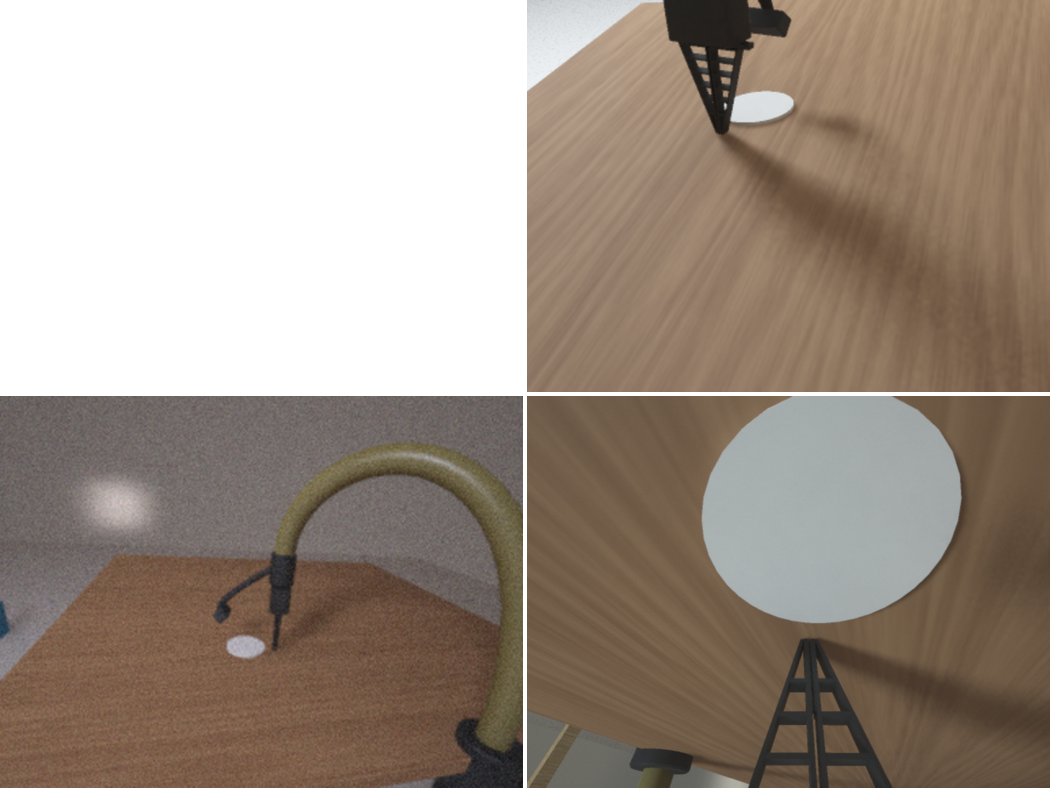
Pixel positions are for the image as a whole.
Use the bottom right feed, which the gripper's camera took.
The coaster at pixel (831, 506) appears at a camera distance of 7 centimetres.
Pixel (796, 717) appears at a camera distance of 10 centimetres.
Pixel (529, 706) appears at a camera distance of 22 centimetres.
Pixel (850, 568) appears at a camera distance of 9 centimetres.
